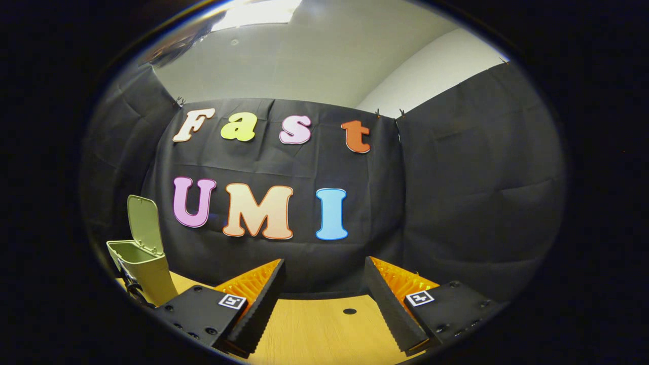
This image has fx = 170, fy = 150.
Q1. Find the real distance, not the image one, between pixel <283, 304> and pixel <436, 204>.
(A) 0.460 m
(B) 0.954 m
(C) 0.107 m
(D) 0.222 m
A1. B

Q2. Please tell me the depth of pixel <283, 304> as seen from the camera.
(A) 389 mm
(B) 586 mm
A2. B

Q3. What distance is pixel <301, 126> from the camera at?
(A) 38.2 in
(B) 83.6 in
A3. A

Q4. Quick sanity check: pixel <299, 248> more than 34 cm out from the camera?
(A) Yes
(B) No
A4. A

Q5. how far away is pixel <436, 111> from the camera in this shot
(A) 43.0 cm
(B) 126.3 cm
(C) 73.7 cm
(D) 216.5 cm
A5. C

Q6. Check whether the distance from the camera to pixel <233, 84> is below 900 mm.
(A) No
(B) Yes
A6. A

